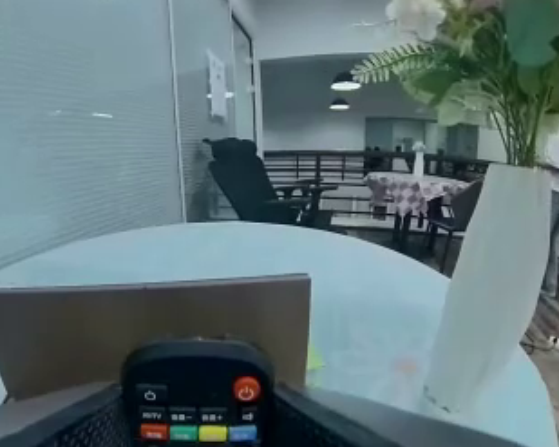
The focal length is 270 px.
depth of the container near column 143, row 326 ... 0.3 ft
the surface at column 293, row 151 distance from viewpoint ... 13.6 ft
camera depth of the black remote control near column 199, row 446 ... 0.2 ft
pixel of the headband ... No headband visible
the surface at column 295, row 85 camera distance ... 12.9 ft
